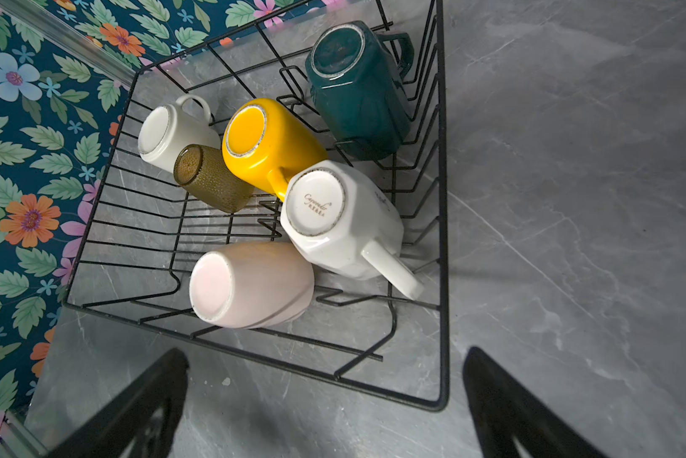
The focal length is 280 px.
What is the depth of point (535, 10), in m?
0.30
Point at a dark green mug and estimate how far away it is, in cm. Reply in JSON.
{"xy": [354, 72], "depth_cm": 21.5}
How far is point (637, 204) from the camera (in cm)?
22.0
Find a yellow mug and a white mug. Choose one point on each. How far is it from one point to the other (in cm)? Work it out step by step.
Yellow mug: pixel (270, 148), depth ≈ 25.6 cm
White mug: pixel (172, 128), depth ≈ 37.8 cm
Difference in the image plane ≈ 15.8 cm
Depth difference = 37.8 - 25.6 = 12.2 cm
Total distance = √(difference in the image plane² + depth difference²) = √(15.8² + 12.2²) = 20.0 cm
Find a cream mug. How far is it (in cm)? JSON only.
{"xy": [251, 286], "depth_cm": 23.6}
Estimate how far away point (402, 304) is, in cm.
28.2
